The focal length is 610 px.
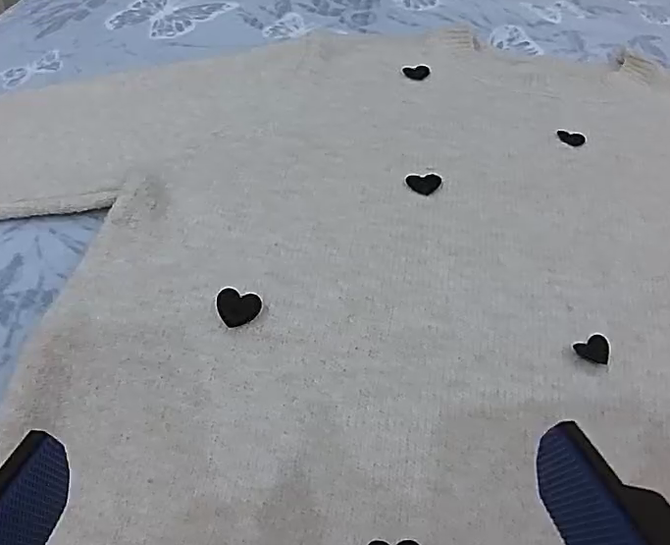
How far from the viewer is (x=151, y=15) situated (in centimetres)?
55.3

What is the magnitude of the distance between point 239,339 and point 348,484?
3.15 inches

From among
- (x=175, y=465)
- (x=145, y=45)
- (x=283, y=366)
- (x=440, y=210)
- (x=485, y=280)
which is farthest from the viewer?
(x=145, y=45)

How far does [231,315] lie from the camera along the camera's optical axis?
26.3 centimetres

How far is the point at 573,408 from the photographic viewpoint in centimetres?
23.4

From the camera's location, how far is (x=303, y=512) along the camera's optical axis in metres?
0.209

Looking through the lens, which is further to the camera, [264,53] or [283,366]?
[264,53]

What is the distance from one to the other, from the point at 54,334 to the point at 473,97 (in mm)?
311

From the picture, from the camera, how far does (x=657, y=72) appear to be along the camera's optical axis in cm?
43.4

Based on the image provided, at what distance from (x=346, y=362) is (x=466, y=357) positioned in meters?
0.051

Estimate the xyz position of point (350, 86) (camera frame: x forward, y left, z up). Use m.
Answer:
(0.412, -0.012, 0.130)

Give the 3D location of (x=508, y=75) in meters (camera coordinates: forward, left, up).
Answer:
(0.434, -0.135, 0.150)

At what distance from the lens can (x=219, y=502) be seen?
0.211 metres

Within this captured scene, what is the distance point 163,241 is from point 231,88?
164 mm

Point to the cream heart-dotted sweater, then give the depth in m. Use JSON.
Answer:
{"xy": [448, 383], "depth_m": 0.244}

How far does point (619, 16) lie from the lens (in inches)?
21.97

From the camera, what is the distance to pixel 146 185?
1.083 ft
